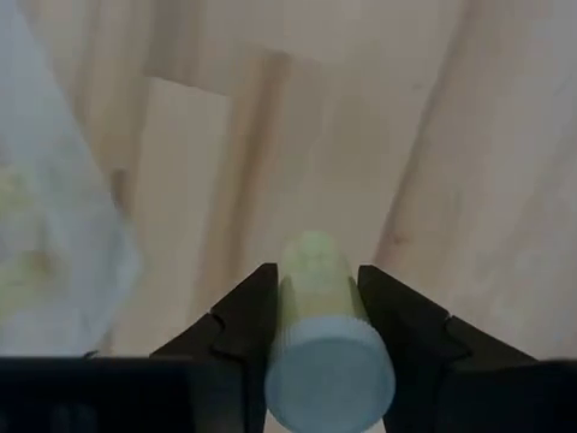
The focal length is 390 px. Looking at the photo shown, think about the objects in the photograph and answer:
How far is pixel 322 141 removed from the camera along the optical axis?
197 mm

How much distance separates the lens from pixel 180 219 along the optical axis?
0.699 feet

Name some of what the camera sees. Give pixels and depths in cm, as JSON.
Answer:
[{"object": "pale amber medicine bottle", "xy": [315, 289], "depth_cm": 9.2}, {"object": "white cap", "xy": [328, 367], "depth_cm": 7.8}]

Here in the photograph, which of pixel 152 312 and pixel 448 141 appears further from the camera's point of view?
pixel 152 312

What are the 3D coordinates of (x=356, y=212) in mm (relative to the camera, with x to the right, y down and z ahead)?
(36, -2, 208)

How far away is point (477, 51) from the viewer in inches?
7.14

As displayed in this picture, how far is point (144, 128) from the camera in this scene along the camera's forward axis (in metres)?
0.20

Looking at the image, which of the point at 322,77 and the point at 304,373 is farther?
the point at 322,77

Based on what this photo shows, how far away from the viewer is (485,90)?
187mm

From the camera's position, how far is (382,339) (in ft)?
0.27

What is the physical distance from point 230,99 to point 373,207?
0.302ft

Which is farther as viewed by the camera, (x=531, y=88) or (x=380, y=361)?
(x=531, y=88)

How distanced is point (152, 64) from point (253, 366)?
0.17 meters

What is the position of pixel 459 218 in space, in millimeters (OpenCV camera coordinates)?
(91, 1, 206)

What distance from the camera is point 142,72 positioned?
19.1cm

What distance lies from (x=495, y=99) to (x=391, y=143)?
0.05 m

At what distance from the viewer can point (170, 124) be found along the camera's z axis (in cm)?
19.8
